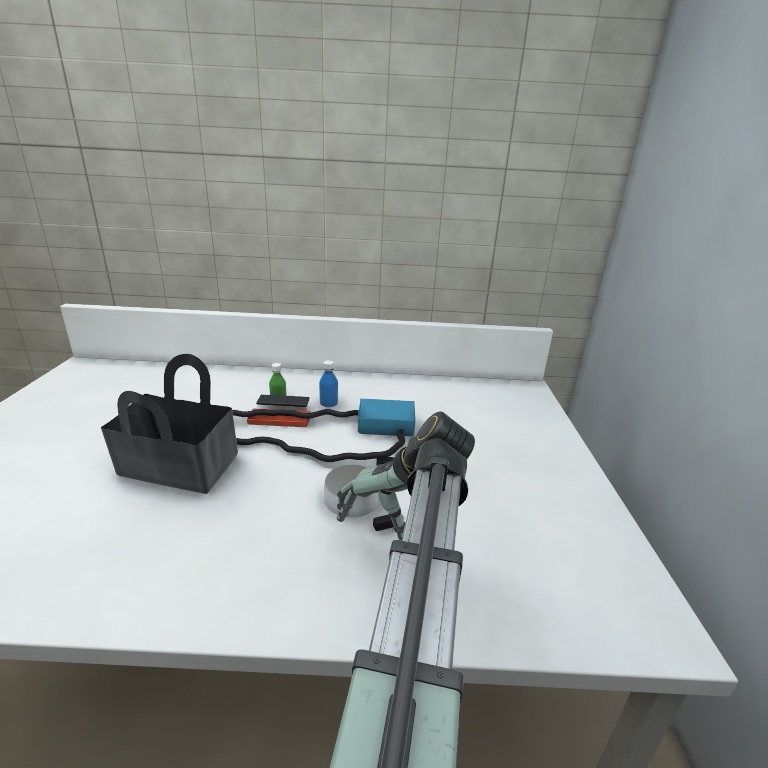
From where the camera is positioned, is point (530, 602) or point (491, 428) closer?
point (530, 602)

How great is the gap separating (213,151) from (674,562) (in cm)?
199.6

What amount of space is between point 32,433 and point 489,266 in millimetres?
1573

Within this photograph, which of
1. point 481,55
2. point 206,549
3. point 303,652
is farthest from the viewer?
point 481,55

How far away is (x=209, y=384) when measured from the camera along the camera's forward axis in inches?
41.27

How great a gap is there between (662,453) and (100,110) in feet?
7.146

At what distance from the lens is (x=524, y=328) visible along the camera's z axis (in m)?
1.505

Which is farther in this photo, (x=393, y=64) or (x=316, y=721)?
(x=393, y=64)

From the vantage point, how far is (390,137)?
165.9 cm

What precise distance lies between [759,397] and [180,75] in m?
1.947

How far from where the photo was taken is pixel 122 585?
2.572 ft

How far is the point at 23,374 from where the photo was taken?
83.18 inches

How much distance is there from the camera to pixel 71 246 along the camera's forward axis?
185.5 cm

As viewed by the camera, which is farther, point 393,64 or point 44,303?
point 44,303

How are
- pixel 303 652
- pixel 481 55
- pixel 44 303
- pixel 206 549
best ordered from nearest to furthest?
1. pixel 303 652
2. pixel 206 549
3. pixel 481 55
4. pixel 44 303

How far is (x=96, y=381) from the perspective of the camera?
143.3 cm

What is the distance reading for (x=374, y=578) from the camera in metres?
0.820

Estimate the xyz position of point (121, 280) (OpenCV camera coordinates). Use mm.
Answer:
(-1068, -421, 1911)

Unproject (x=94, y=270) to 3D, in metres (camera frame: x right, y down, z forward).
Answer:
(-1.168, -0.458, 1.895)

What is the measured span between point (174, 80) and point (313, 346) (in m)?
1.032

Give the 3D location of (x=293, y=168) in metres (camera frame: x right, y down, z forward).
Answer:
(-0.330, -0.785, 1.711)

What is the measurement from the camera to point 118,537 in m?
0.878

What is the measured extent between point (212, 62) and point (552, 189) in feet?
4.118
